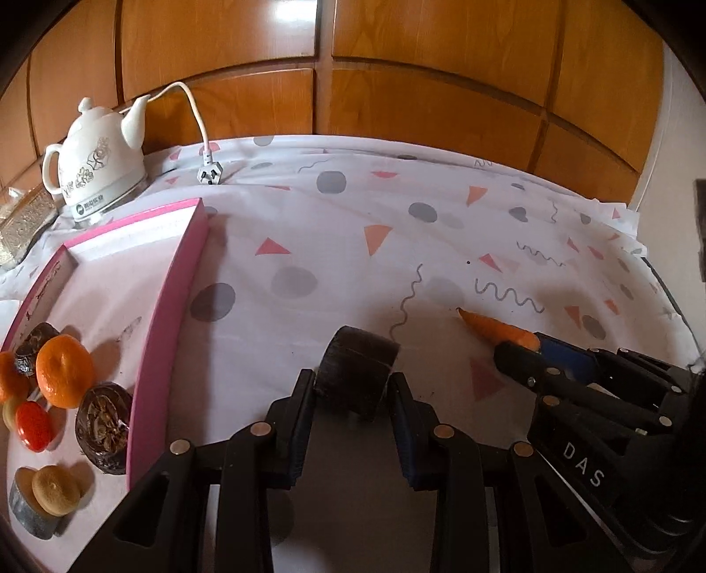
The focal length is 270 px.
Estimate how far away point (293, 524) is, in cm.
7.8
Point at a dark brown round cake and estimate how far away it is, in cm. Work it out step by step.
Pixel: (357, 370)
Edges: (341, 411), (367, 331)
Apparent size = sqrt((367 - 341)^2 + (411 - 331)^2) = 84 px
Actual size ≈ 3.5 cm
Depth = focal length * actual size / apparent size = 270 * 3.5 / 84 = 11.2 cm
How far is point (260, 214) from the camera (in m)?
0.221
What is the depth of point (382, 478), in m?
0.096
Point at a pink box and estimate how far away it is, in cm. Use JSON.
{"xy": [170, 304], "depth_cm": 12.1}
